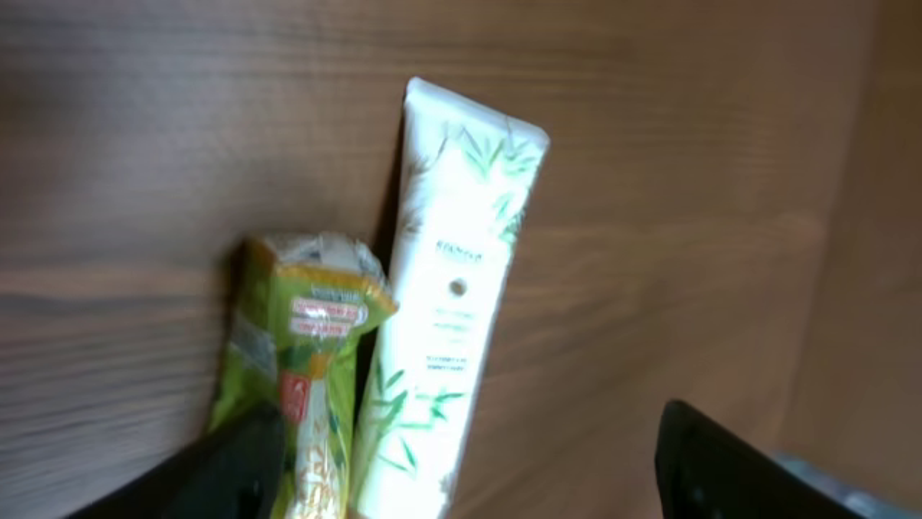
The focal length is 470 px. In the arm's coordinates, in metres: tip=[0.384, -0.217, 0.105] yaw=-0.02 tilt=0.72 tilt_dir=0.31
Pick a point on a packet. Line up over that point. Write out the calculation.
Packet: pixel (314, 294)
Spot straight below the gripper: (315, 324)
Gap right in the image ≈ 0.001 m
Gap up in the image ≈ 0.009 m
Image right, in the arm's axes = (cos(yaw), sin(yaw)) = (cos(-0.02), sin(-0.02)) = (1.000, -0.020)
Image up, in the arm's axes = (-sin(yaw), cos(yaw)) = (0.020, 1.000)
Move = gap right × image right + gap up × image up = 0.001 × (1.000, -0.020) + 0.009 × (0.020, 1.000) = (0.001, 0.009) m
Goal = tip + move = (0.384, -0.217) + (0.001, 0.009) = (0.385, -0.208) m
Length of the move = √(0.001² + 0.009²) = 0.009 m
Lined up before the move (within 0.02 m)? 0.009 < 0.02, so yes
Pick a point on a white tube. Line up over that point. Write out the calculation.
White tube: pixel (476, 150)
Spot straight below the gripper: (315, 324)
Gap right in the image ≈ 0.089 m
Gap up in the image ≈ 0.053 m
Image right, in the arm's axes = (cos(yaw), sin(yaw)) = (cos(-0.02), sin(-0.02)) = (1.000, -0.020)
Image up, in the arm's axes = (-sin(yaw), cos(yaw)) = (0.020, 1.000)
Move = gap right × image right + gap up × image up = 0.089 × (1.000, -0.020) + 0.053 × (0.020, 1.000) = (0.090, 0.051) m
Goal = tip + move = (0.384, -0.217) + (0.090, 0.051) = (0.474, -0.166) m
Length of the move = √(0.090² + 0.051²) = 0.103 m
Lined up before the move (within 0.02 m)? 0.103 ≥ 0.02, so no
